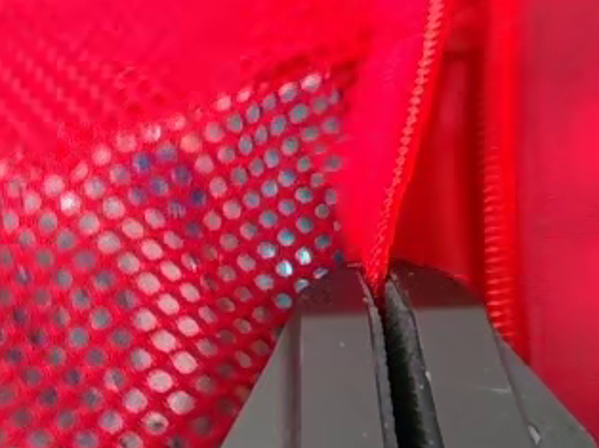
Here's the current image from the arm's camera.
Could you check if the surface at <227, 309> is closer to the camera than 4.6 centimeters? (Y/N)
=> N
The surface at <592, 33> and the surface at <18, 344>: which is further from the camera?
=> surface at <592, 33>
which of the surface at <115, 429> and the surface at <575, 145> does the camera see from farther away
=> surface at <575, 145>
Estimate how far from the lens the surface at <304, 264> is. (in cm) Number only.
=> 10.7
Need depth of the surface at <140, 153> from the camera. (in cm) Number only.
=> 11.4
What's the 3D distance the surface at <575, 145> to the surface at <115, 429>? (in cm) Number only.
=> 8.2
